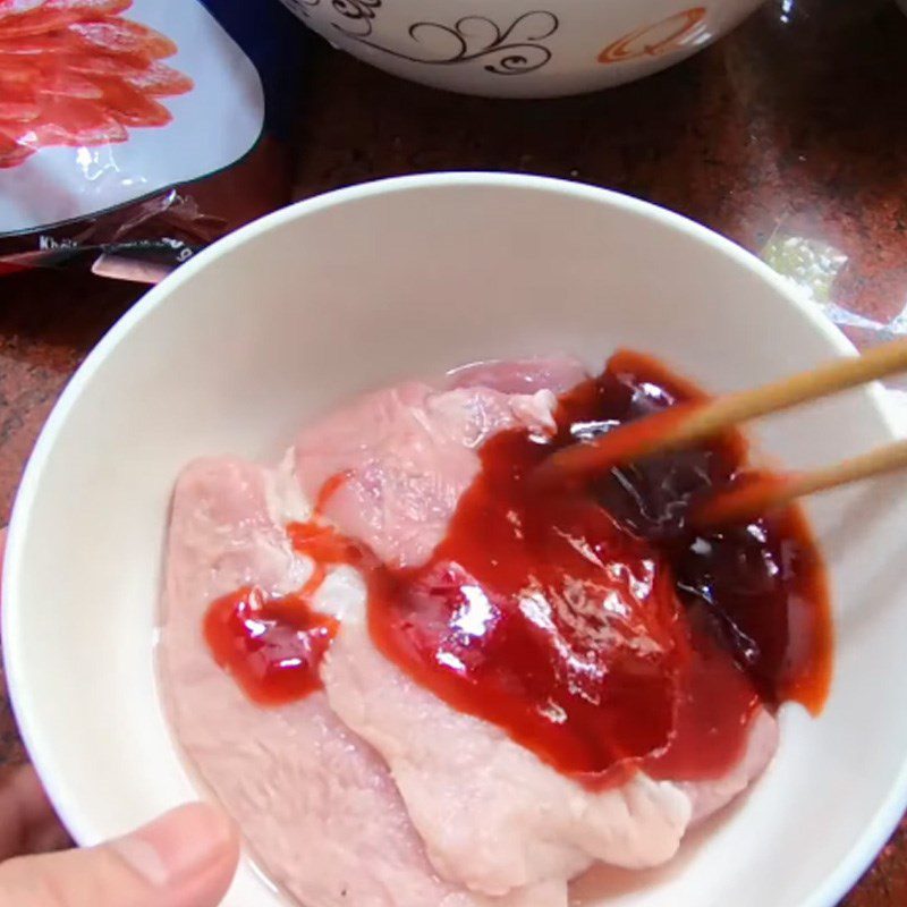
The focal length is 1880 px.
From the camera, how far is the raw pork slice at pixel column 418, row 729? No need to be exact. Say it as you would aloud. three hundred fifty millimetres
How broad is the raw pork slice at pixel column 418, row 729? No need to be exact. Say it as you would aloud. seventy-nine millimetres
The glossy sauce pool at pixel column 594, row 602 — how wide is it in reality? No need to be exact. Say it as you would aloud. eighty-two millimetres
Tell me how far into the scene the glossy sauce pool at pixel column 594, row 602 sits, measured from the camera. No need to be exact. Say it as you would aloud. three hundred fifty-six millimetres
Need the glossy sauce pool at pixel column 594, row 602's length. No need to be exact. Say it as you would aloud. one hundred seventeen millimetres
